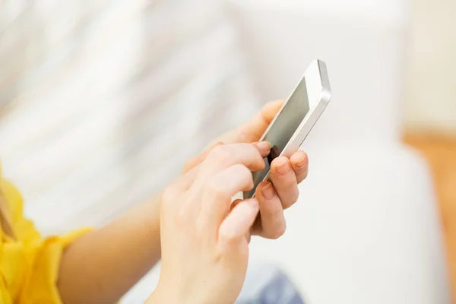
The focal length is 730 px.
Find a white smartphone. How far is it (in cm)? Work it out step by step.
Location: (296, 118)
Edges: (248, 197), (324, 64)
Size in the image = √((324 − 248)² + (197 − 64)²) = 153 px
Actual size ≈ 11.4 cm
Depth = focal length × actual size / size in the image = 730 × 11.4 / 153 = 54.4 cm
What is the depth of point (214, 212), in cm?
47.0
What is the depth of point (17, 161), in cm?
72.3
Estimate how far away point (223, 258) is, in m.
0.475
